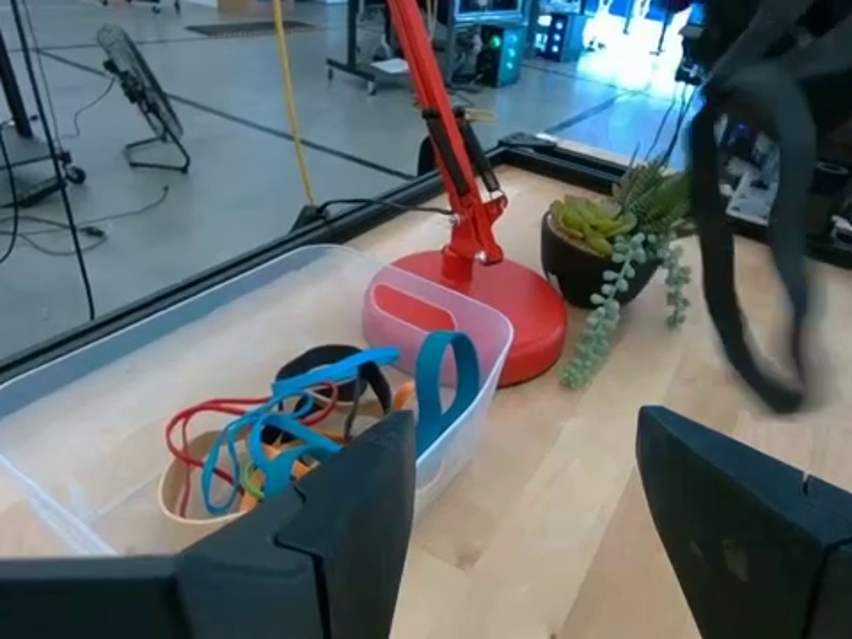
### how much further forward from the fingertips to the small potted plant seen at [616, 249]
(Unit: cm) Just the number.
32.7

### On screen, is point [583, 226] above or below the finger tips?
above

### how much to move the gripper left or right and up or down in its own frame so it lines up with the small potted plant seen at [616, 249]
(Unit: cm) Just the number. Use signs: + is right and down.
(+9.8, +3.7)

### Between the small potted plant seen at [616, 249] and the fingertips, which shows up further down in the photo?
the fingertips

